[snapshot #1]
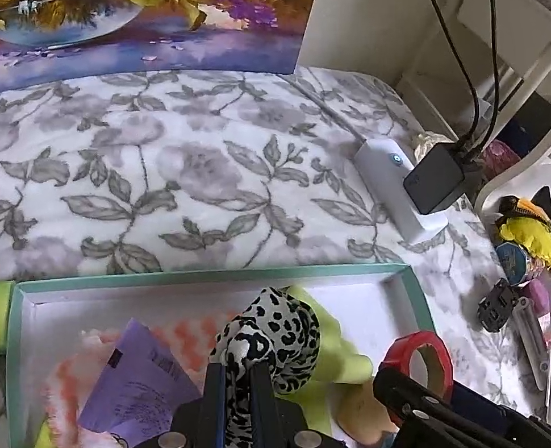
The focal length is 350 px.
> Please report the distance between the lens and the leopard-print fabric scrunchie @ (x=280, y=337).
13.0 centimeters
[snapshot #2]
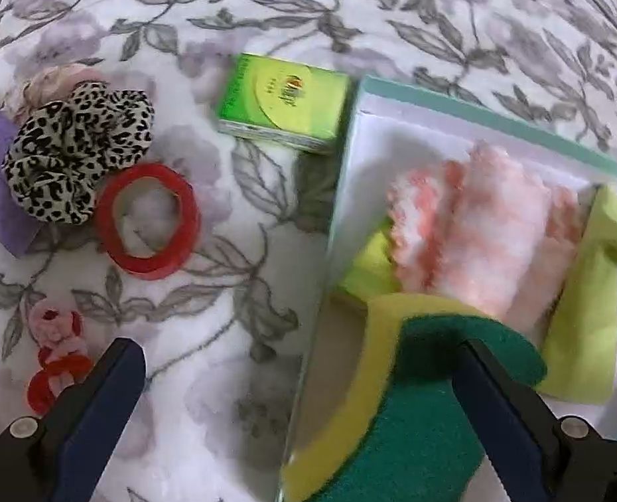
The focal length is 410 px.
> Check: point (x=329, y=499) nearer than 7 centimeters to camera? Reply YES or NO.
NO
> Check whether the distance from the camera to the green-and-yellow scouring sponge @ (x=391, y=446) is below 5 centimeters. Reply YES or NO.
NO
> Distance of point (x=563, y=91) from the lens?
26.0 centimeters
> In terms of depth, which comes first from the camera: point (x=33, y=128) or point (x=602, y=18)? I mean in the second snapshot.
Point (x=33, y=128)
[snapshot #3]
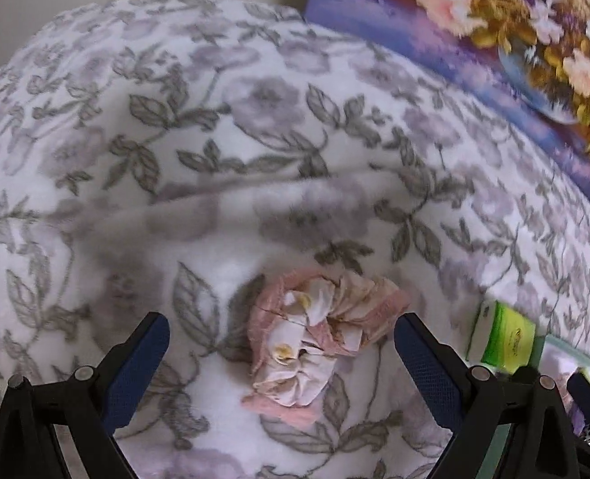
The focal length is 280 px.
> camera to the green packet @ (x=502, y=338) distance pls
14.8 centimeters
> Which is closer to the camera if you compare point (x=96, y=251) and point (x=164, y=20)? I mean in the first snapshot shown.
Point (x=96, y=251)
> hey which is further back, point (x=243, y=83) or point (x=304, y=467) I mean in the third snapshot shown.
Point (x=243, y=83)
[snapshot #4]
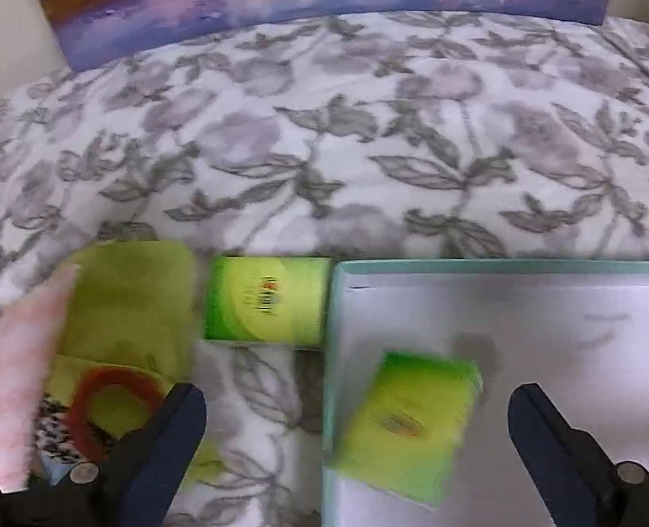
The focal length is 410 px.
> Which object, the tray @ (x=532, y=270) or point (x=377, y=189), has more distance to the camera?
Point (x=377, y=189)
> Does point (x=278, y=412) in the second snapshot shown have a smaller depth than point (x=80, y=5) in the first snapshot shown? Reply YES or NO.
YES
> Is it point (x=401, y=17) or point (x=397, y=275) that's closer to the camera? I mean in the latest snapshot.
Point (x=397, y=275)
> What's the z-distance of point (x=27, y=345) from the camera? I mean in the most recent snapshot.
15.5 centimeters
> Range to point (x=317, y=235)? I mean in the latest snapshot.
24.5 centimeters
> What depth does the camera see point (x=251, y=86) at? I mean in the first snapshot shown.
40.0 centimeters
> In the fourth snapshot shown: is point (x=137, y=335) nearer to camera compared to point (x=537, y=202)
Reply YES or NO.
YES
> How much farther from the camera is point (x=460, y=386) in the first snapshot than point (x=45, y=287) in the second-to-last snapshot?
4.2 centimeters
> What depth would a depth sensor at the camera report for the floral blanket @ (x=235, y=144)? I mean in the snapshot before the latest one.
18.7 centimeters
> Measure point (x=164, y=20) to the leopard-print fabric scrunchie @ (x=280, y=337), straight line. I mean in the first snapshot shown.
36.2 centimeters
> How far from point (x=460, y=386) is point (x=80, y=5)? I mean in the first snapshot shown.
46.7 centimeters
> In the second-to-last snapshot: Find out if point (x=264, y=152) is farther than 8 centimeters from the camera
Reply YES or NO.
YES
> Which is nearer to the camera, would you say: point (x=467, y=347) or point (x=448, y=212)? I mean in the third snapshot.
Point (x=467, y=347)
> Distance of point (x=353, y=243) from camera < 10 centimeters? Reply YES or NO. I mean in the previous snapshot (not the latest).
NO
